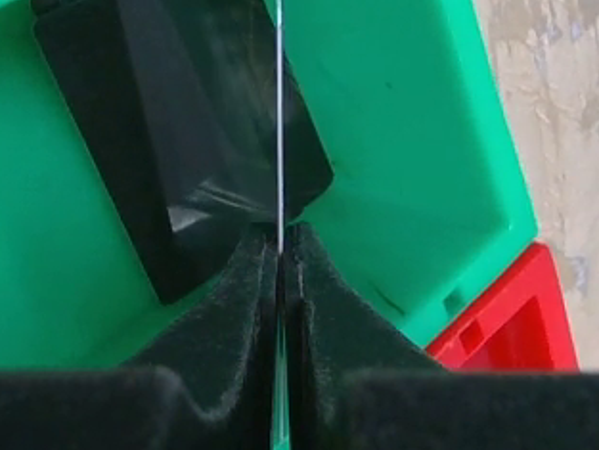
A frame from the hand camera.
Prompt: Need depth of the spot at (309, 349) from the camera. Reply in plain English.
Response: Relative to the camera, the spot at (309, 349) sits at a depth of 8.5 centimeters.

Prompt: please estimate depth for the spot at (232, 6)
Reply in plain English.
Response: The camera sees the spot at (232, 6) at a depth of 20.6 centimeters.

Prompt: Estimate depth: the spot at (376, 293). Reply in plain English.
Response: Looking through the camera, the spot at (376, 293) is about 19.0 centimeters away.

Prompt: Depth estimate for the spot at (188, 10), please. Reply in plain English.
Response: From the viewpoint of this photo, the spot at (188, 10) is 19.9 centimeters away.

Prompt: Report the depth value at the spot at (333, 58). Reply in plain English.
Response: The spot at (333, 58) sits 20.2 centimeters from the camera.

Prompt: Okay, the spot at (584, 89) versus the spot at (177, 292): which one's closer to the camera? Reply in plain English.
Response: Between the spot at (584, 89) and the spot at (177, 292), the one closer to the camera is the spot at (177, 292).

